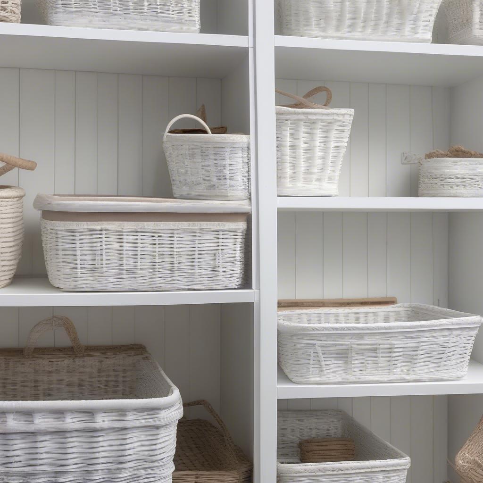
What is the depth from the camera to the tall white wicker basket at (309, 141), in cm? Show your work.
Opposite edges: (316, 87), (316, 196)
Real span across the line of sight ≈ 27.6 cm
Apparent span = 196 − 87 = 109 px
Focal length ≈ 600 px
Depth = focal length × real span ÷ apparent span = 600 × 27.6 ÷ 109 = 151.9 cm
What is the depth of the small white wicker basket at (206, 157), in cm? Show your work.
Opposite edges: (164, 153), (250, 153)
Real span across the line of sight ≈ 20.9 cm
Apparent span = 250 − 164 = 86 px
Depth = focal length × real span ÷ apparent span = 600 × 20.9 ÷ 86 = 145.8 cm
